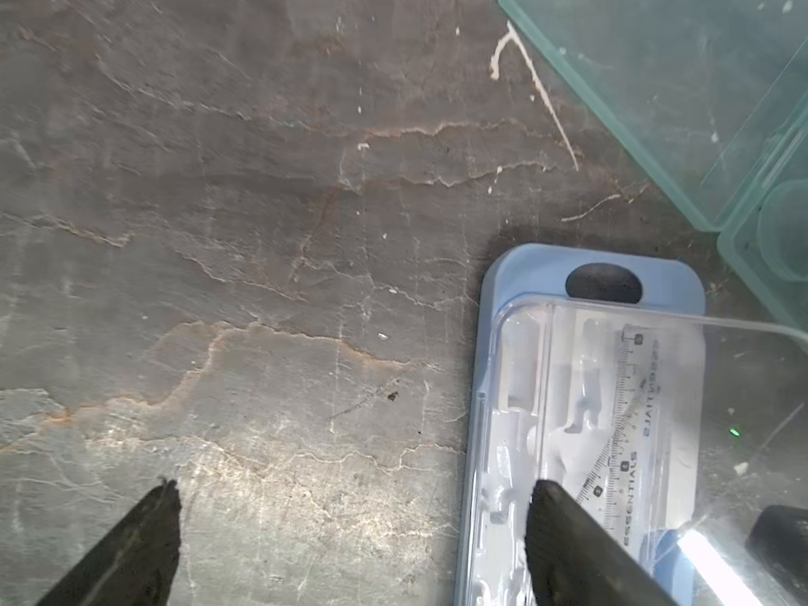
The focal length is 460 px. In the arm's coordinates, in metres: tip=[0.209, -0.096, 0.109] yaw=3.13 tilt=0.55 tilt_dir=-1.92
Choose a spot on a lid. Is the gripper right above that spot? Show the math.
Lid: pixel (681, 418)
Spot straight below the gripper: (306, 401)
Gap right in the picture ≈ 0.160 m
Gap up in the picture ≈ -0.009 m
Picture right, in the arm's axes = (cos(yaw), sin(yaw)) = (cos(3.13), sin(3.13)) = (-1.000, 0.012)
Picture up, in the arm's axes = (-sin(yaw), cos(yaw)) = (-0.012, -1.000)
Move = gap right × picture right + gap up × picture up = 0.160 × (-1.000, 0.012) + (-0.009) × (-0.012, -1.000) = (-0.160, 0.011) m
Target = tip + move = (0.209, -0.096) + (-0.160, 0.011) = (0.049, -0.085) m
Distance to move = √((-0.160)² + 0.011²) = 0.160 m
Lined up (within 0.02 m)? 0.160 ≥ 0.02, so no
